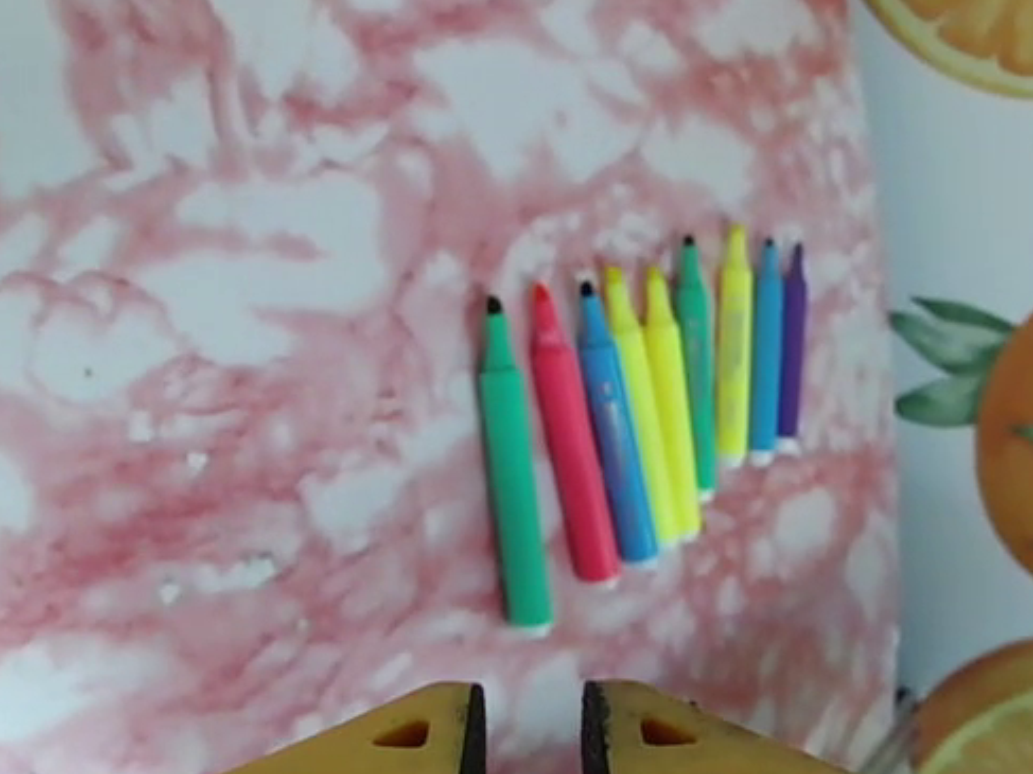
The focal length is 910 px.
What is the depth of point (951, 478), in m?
0.667
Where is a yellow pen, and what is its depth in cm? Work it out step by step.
Pixel: (620, 319)
Edge pixels: (612, 267), (672, 541)
Span in pixels = √((672 − 612)² + (541 − 267)²) = 280 px
Real span ≈ 12.0 cm
Distance = focal length × real span / span in pixels = 910 × 12.0 / 280 = 39.0 cm
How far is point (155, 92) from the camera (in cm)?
23.1
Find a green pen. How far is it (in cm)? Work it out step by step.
Pixel: (527, 592)
Edge pixels: (489, 297), (530, 626)
Span in pixels = √((530 − 489)² + (626 − 297)²) = 332 px
Real span ≈ 11.9 cm
Distance = focal length × real span / span in pixels = 910 × 11.9 / 332 = 32.6 cm
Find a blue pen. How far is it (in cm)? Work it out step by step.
Pixel: (603, 376)
Edge pixels: (583, 283), (642, 563)
Span in pixels = √((642 − 583)² + (563 − 283)²) = 286 px
Real span ≈ 11.9 cm
Distance = focal length × real span / span in pixels = 910 × 11.9 / 286 = 37.9 cm
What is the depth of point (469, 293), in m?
0.317
